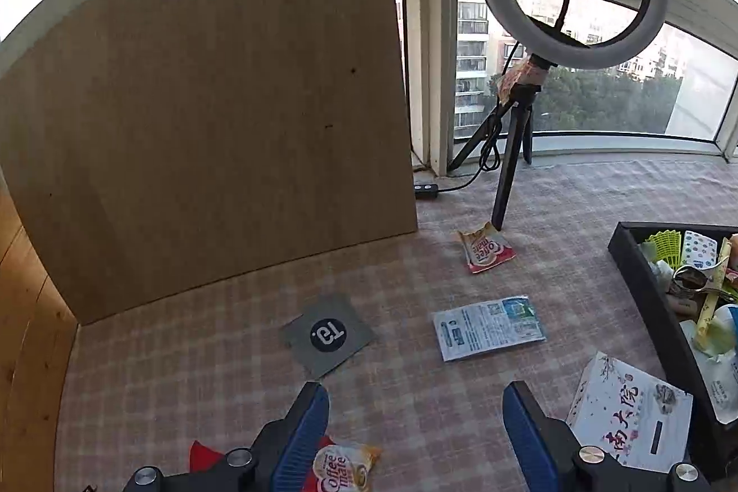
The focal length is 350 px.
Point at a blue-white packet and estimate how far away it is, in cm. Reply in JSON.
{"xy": [488, 328], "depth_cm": 33.6}
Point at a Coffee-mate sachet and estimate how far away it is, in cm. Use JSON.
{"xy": [341, 477], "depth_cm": 25.6}
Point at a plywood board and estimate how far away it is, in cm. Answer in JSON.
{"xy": [215, 128], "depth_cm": 27.5}
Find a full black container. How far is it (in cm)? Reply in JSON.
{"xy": [658, 331], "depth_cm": 32.1}
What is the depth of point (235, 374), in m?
0.314
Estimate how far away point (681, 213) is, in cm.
46.7
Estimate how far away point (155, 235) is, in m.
0.318
